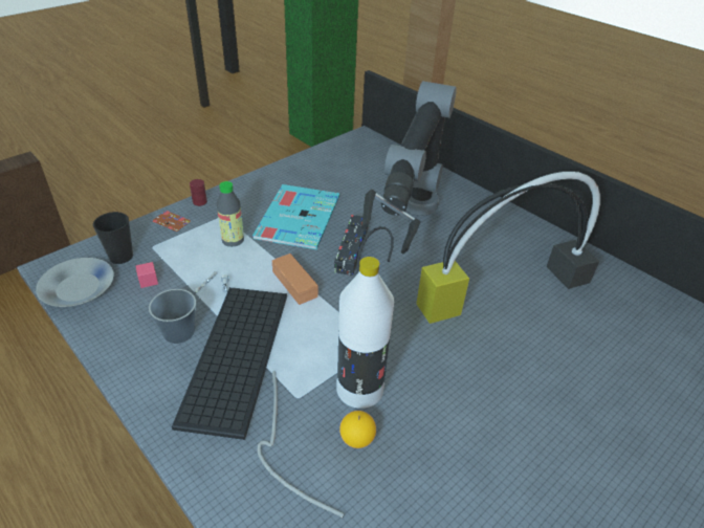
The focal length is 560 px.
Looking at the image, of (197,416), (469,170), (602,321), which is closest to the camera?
(197,416)

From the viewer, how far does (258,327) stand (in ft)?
3.753

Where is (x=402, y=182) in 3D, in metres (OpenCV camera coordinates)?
(0.111, -0.177, 1.230)

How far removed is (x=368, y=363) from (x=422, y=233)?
567 mm

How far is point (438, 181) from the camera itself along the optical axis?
145.7 cm

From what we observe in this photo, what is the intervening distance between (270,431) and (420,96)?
0.820 metres

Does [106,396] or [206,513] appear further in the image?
[106,396]

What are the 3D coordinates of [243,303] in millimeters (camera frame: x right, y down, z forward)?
(-232, 84, 1199)

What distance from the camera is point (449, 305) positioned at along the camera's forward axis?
3.864 feet

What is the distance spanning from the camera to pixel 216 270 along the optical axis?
129.5 centimetres

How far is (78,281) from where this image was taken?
1.246 metres

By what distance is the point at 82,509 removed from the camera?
1.507 metres

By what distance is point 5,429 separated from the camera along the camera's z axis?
168.1 cm

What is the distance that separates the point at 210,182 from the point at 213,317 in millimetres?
1693

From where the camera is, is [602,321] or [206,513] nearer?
[206,513]

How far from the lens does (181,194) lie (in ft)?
8.732

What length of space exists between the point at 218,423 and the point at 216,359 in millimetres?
144
